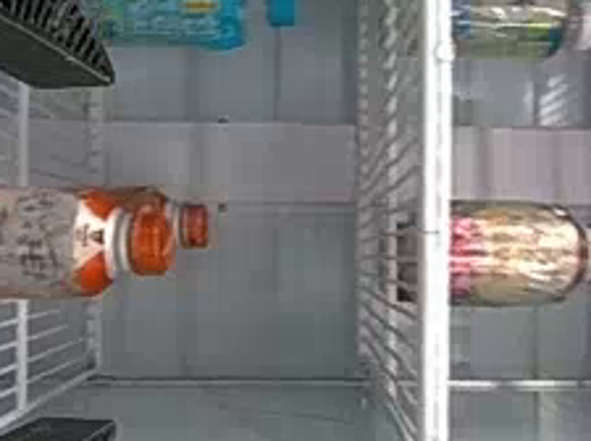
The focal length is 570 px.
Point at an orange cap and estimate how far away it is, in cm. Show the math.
Pixel: (151, 229)
Endpoints: (149, 208), (149, 274)
Size in pixels = 274 - 208 = 66 px
Actual size ≈ 4.0 cm
Depth = focal length × actual size / size in pixels = 570 × 4.0 / 66 = 34.5 cm
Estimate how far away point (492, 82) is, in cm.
63.9
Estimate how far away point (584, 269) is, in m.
0.346
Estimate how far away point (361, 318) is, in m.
0.616
